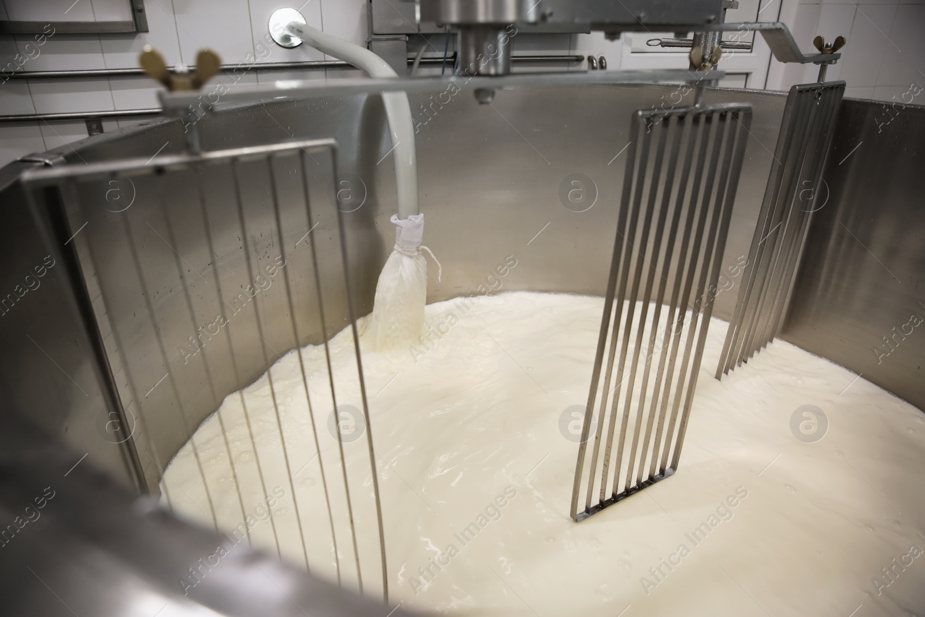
the white cloth filter bag at [400, 291] actual length:
0.4 metres
the flexible hose at [389, 103] distance from the white cloth filter bag at [400, 291]:
0.5 metres
farther item, the metal bracket at [780, 43] vs the flexible hose at [389, 103]:
the flexible hose
